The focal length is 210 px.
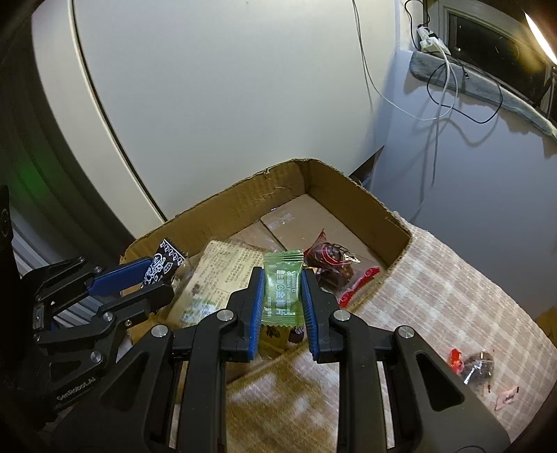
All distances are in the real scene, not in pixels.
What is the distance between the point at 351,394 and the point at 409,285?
199 mm

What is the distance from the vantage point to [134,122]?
0.14 metres

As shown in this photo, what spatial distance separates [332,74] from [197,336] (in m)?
0.38

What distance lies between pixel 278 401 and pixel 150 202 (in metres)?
0.23

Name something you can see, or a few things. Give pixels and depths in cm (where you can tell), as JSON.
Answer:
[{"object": "pink wrapper", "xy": [507, 397]}, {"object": "dark red clear-wrapped snack", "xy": [329, 260]}, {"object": "open cardboard box", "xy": [223, 206], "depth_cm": 23.9}, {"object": "checked cloth", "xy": [435, 279], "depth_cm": 19.3}, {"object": "printed paper-look packet", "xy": [223, 275], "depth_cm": 18.3}, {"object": "black wrapper", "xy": [164, 263], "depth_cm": 13.0}]

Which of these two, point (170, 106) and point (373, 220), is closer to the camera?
point (170, 106)

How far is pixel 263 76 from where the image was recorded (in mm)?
214

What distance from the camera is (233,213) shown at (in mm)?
251

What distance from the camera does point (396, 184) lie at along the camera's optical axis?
25.93 inches

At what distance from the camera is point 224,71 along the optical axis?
0.589ft

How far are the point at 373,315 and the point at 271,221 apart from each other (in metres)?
0.16

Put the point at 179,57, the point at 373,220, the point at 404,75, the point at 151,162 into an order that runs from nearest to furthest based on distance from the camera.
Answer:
the point at 179,57
the point at 151,162
the point at 373,220
the point at 404,75

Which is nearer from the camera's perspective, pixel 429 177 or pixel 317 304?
pixel 317 304

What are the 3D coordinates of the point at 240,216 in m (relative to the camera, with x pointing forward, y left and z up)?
(0.258, 0.050, 0.004)

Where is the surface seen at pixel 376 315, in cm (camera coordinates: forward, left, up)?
(18.4, -9.5, -9.6)

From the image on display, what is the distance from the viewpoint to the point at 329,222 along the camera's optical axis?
0.856ft

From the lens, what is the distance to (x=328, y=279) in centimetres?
18.8

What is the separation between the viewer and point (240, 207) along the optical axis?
0.828 feet
